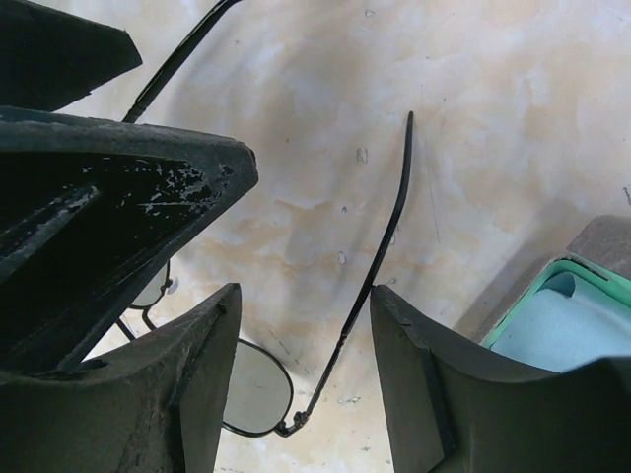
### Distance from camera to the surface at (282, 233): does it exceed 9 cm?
Yes.

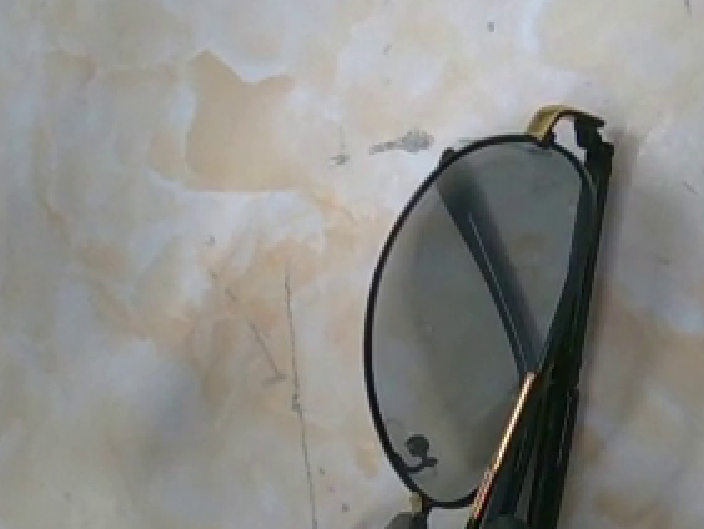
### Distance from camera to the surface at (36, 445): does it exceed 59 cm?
No.

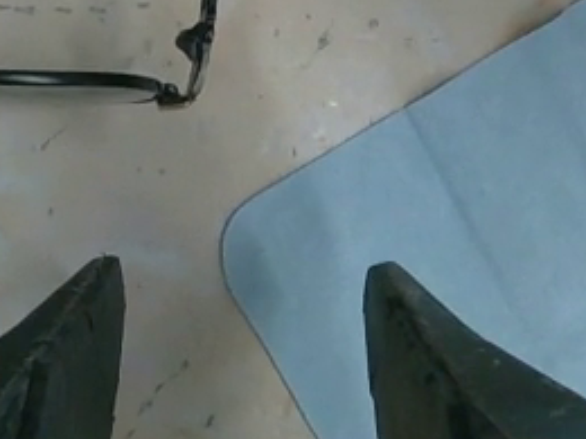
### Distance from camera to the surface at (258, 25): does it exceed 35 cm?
No.

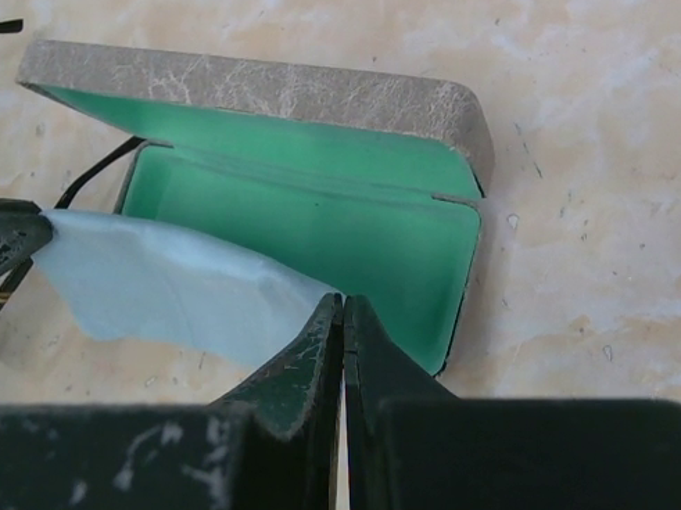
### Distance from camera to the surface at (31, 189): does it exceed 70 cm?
No.

